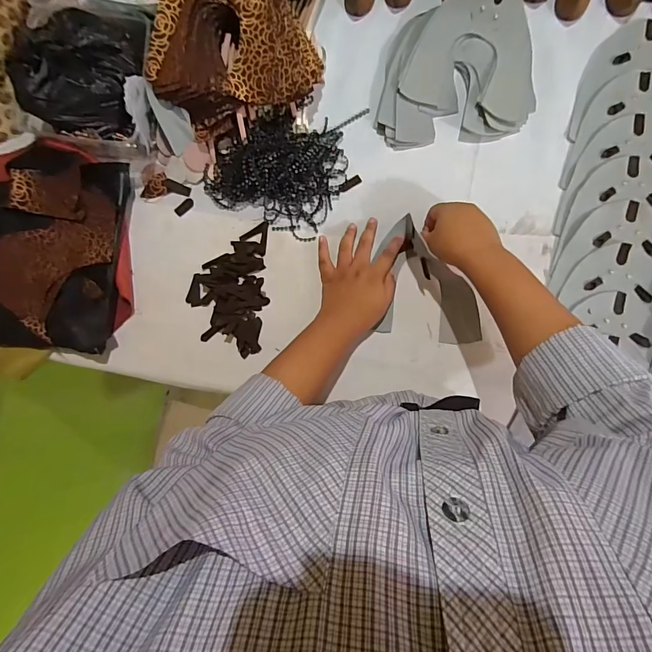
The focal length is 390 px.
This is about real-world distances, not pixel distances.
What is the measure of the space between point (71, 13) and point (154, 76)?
4.70 inches

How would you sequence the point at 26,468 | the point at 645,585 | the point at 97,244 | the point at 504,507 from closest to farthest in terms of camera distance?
the point at 645,585 → the point at 504,507 → the point at 97,244 → the point at 26,468

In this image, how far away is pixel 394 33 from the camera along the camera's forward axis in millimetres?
512

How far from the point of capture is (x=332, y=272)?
478mm

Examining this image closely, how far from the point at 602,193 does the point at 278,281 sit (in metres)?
0.416

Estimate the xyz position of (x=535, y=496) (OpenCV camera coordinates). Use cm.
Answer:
(9.6, 7.8, 17.9)

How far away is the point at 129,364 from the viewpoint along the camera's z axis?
0.501 m

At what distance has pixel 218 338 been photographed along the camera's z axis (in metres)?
0.502

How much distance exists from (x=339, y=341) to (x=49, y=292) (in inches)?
14.56

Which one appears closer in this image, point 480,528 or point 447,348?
point 480,528

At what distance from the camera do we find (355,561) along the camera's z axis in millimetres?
162

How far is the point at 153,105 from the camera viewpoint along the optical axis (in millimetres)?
473

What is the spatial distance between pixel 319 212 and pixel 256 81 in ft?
0.543

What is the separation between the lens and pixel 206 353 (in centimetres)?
49.6

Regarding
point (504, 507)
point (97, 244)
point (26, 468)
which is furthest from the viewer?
point (26, 468)

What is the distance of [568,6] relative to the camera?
1.593 ft

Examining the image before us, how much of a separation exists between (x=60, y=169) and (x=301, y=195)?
1.027 ft

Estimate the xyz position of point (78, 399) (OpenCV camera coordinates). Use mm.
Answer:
(-573, 168, 907)

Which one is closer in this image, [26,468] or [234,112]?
[234,112]

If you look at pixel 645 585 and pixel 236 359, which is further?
pixel 236 359

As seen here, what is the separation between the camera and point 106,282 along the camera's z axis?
488mm

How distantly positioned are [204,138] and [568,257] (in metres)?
0.478

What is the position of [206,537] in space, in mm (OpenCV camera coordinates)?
(-48, 85, 160)
